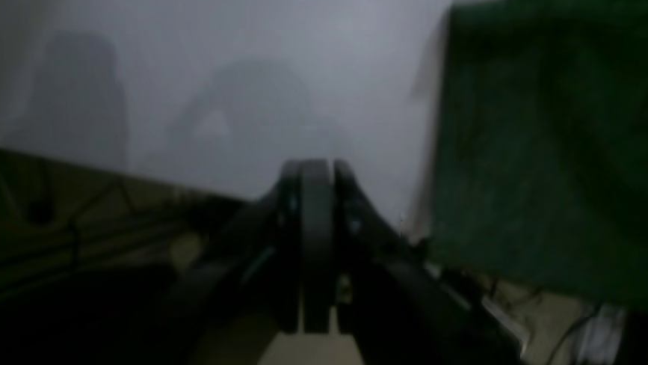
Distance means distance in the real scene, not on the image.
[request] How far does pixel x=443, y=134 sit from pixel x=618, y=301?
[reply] about 4.0 inches
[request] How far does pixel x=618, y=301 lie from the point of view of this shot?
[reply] about 6.8 inches
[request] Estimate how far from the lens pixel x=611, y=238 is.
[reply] about 6.8 inches
